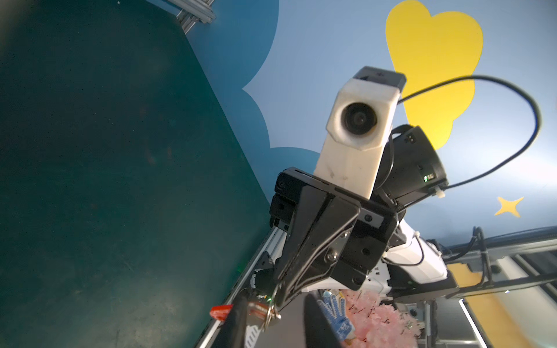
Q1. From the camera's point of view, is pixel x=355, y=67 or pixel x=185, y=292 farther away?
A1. pixel x=355, y=67

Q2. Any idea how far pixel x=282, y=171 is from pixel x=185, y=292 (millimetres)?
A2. 339 mm

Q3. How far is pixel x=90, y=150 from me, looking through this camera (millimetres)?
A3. 316 mm

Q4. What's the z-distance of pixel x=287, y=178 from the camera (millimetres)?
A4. 169 mm

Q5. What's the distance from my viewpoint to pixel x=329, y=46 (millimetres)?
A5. 547 mm

